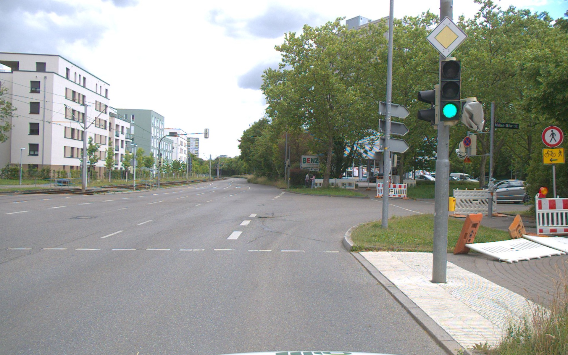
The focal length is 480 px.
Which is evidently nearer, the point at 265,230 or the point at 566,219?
the point at 265,230

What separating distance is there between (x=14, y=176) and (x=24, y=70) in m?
16.2

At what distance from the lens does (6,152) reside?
231 feet

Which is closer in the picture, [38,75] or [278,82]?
[278,82]

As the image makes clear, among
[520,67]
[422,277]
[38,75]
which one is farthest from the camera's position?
[38,75]

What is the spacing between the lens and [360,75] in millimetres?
46279

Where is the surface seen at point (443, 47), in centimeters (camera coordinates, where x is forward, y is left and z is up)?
(681, -220, 173)

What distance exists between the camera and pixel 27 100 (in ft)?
226

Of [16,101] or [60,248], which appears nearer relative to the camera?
[60,248]

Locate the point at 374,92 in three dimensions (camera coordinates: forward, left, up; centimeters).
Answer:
(4887, -876, 800)

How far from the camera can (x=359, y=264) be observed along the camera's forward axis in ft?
27.8

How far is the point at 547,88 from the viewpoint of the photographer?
1490 cm

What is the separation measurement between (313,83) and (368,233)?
1224 inches

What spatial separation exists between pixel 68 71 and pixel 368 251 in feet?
250

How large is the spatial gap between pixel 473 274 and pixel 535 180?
13.3m

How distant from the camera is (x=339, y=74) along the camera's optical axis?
44.4m

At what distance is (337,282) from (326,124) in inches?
1674

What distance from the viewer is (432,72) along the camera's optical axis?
118 ft

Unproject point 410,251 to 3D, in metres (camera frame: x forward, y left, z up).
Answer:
(9.76, -2.49, -1.50)

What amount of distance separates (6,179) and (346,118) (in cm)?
4963

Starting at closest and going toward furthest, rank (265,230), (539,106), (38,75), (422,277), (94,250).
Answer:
(422,277), (94,250), (265,230), (539,106), (38,75)

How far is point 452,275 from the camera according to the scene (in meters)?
7.37

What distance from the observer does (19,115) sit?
68.8 metres
